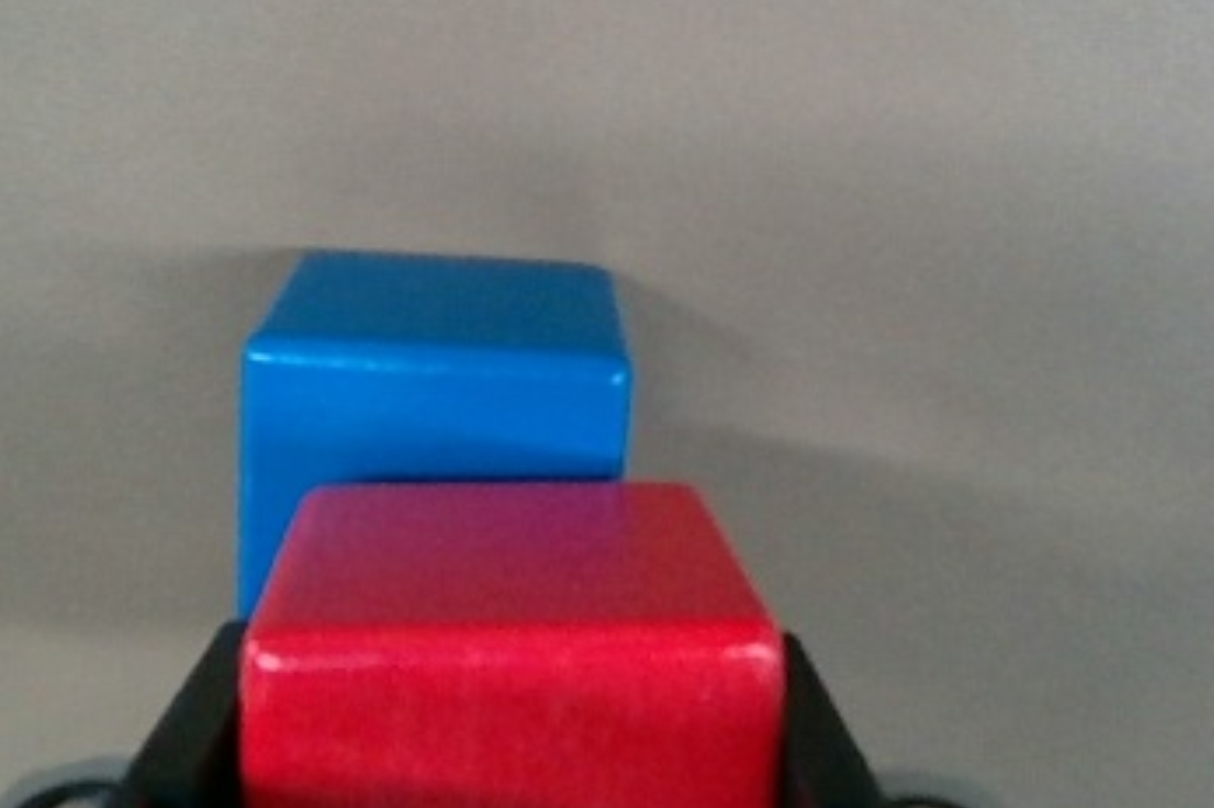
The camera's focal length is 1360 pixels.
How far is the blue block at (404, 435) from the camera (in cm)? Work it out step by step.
True span ≈ 4.9 cm
Edge pixels: (238, 432), (626, 439)
Span in the image = √((626 - 238)² + (439 - 432)²) = 388 px
Distance from the camera = focal length · true span / span in the image = 1360 · 4.9 / 388 = 17.2 cm
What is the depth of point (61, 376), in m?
0.216
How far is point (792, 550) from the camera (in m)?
0.231
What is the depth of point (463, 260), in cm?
21.5
